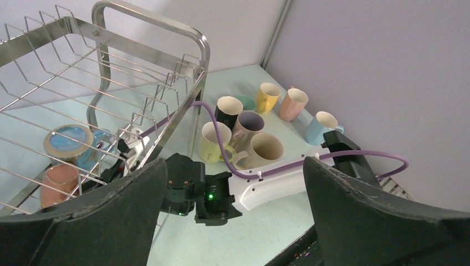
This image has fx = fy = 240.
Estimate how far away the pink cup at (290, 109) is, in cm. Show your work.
True size ≈ 12.4 cm
Opposite edges: (285, 120), (300, 90)
Apparent size = √((300 - 285)² + (120 - 90)²) = 34 px
Depth = focal length · true size / apparent size = 240 · 12.4 / 34 = 87.5 cm
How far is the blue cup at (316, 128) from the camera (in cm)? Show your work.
True size ≈ 11.6 cm
Opposite edges: (305, 134), (335, 119)
Apparent size = √((335 - 305)² + (134 - 119)²) = 34 px
Depth = focal length · true size / apparent size = 240 · 11.6 / 34 = 81.9 cm
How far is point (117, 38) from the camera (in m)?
0.393
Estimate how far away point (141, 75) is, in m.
0.835
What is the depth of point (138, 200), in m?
0.107
